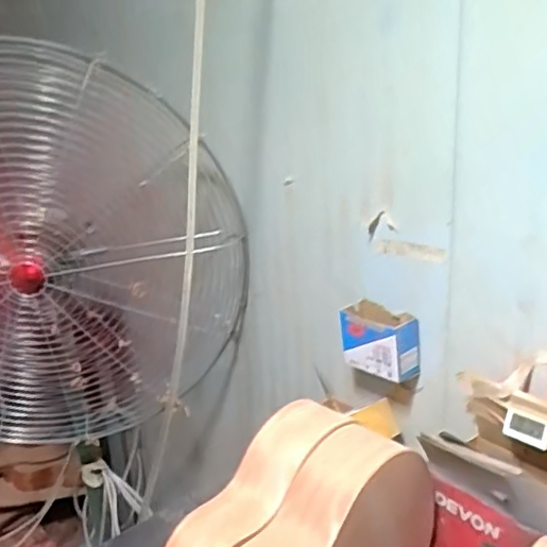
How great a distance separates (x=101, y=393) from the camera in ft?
3.977

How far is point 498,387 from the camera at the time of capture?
2.475ft

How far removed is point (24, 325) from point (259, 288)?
1.392ft

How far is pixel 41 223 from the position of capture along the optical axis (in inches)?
39.90

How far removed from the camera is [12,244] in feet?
3.351

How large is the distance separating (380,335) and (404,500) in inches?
9.46

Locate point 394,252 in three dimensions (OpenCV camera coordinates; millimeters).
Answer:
(170, -30, 874)

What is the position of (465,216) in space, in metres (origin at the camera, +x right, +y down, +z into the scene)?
(0.238, -0.071, 0.770)

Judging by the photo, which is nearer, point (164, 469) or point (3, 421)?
point (3, 421)

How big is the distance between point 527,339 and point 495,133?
0.250 m

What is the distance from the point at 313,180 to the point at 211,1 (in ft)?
0.971

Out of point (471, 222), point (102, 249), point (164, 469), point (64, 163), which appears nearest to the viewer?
point (471, 222)

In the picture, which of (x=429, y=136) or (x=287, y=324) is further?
(x=287, y=324)

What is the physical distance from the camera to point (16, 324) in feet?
3.671

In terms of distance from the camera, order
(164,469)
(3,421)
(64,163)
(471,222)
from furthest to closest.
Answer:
1. (164,469)
2. (3,421)
3. (64,163)
4. (471,222)

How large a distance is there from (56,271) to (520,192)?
0.729m

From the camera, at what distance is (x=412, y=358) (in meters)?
0.869

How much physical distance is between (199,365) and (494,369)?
638 mm

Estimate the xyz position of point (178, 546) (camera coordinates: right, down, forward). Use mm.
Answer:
(-98, 285, 647)

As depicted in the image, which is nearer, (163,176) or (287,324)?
(163,176)

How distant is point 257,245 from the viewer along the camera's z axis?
112.1cm

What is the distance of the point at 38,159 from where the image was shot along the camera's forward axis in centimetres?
95.9

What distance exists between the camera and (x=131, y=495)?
138.7 centimetres
